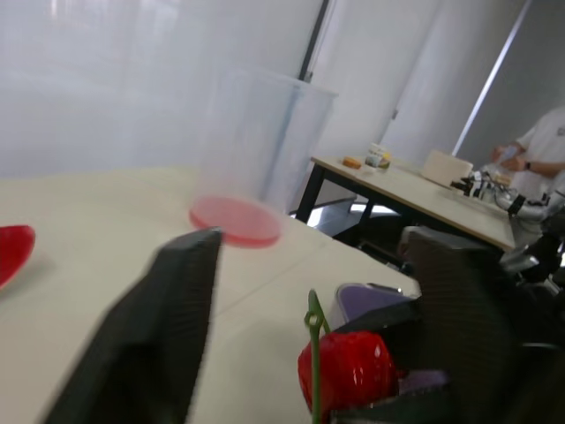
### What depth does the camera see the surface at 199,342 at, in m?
0.077 metres

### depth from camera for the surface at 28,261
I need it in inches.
14.4 inches

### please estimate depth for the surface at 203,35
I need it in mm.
871 millimetres

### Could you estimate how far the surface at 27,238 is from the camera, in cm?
32.8 centimetres

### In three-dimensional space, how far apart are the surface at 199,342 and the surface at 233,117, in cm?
45.2 centimetres

